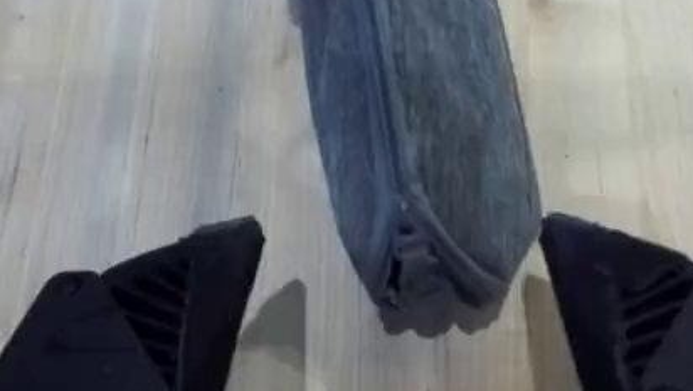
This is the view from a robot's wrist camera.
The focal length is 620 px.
Q: How far is the spot at pixel [550, 95] from where the picture was taken?
A: 53.2 cm B: 28.3 cm
A: B
Q: How much distance lies between the spot at pixel [174, 110] and the spot at pixel [214, 76], point to point?
A: 6.7 cm B: 4.1 cm C: 10.8 cm D: 2.5 cm
A: D
Q: So how far away from us is the spot at pixel [214, 76] in this picture?
A: 30.8 cm B: 17.0 cm
A: A
Q: Depth of the spot at pixel [618, 150] minus depth of the spot at pixel [507, 137]?
A: 5.0 cm B: 1.2 cm C: 2.5 cm
A: A
Q: Find the depth of the spot at pixel [10, 167].
A: 30.7 cm B: 53.9 cm
A: A
Q: Give me the depth of the spot at pixel [227, 194].
A: 29.0 cm B: 19.0 cm C: 12.5 cm
A: A
Q: Depth to the spot at pixel [174, 110], please.
A: 14.4 cm B: 64.7 cm C: 30.5 cm
A: C
